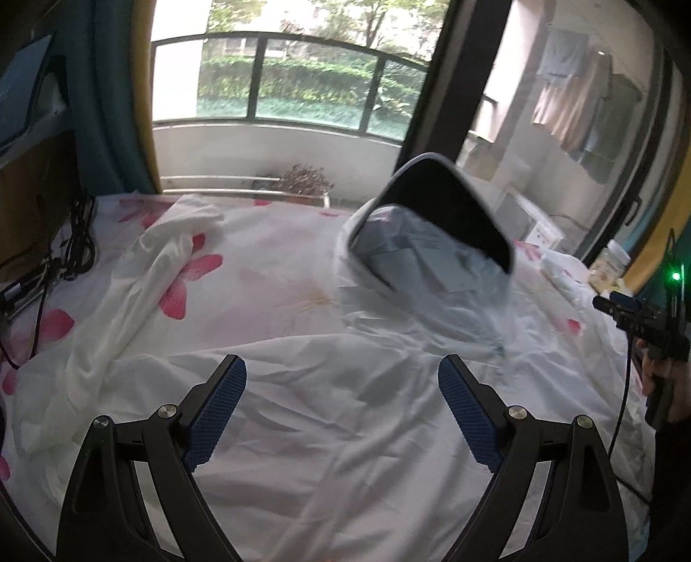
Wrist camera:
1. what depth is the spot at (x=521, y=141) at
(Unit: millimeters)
1512 mm
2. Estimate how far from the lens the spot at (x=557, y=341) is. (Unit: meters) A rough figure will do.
0.24 m
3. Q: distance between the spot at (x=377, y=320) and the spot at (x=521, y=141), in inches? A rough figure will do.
87 in
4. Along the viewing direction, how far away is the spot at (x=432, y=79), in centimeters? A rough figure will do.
29 cm
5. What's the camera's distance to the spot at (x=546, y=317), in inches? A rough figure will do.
11 in
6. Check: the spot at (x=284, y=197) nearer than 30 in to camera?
no
